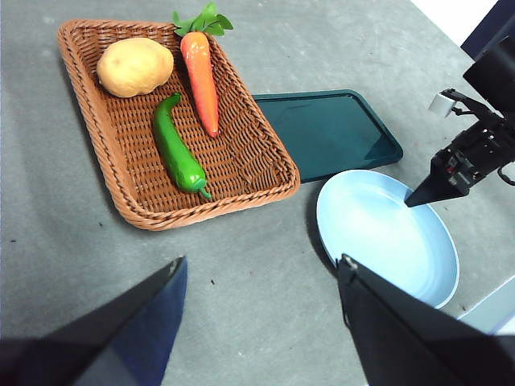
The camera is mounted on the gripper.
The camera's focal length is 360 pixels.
[INFO] the pepper left or right of hand: left
[INFO] the pepper forward distance from tips along the tool axis: 267 mm
[INFO] the basket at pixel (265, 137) distance (gripper tips): 312 mm
[INFO] the plate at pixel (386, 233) lateral offset from jaws: 162 mm to the right
[INFO] fingertip advance needed to reach the plate: 318 mm
